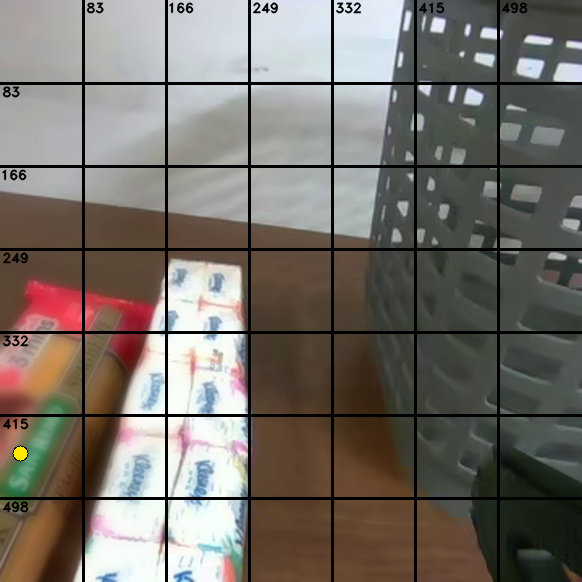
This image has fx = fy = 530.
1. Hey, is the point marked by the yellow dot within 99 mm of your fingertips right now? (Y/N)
N.
